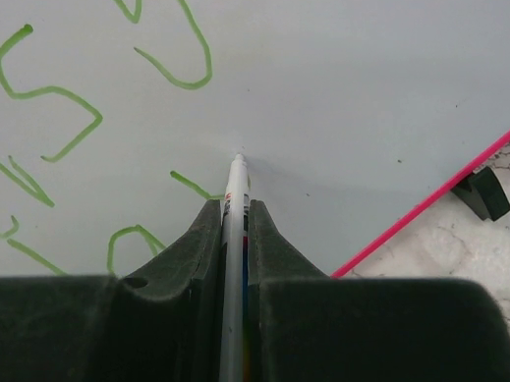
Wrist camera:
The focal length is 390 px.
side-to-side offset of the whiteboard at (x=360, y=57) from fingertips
6.2 cm to the right.
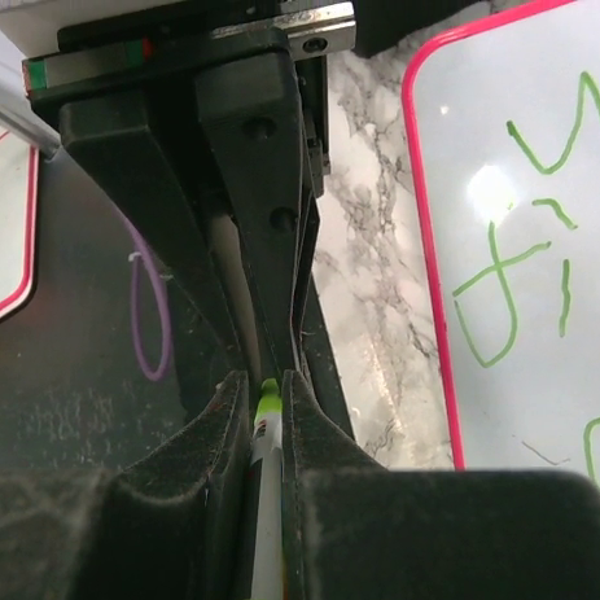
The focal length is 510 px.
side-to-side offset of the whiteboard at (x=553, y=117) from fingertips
12.5 cm to the right.
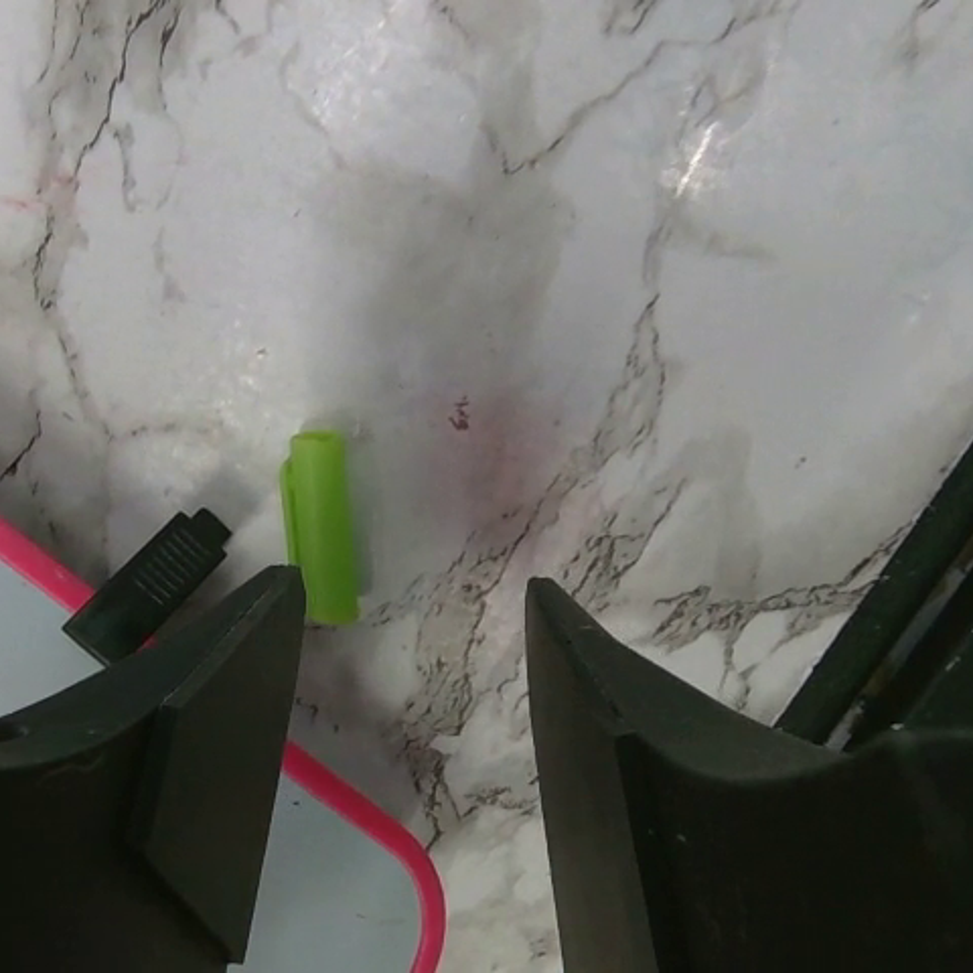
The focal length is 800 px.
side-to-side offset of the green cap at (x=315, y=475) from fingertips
2.0 cm to the left.
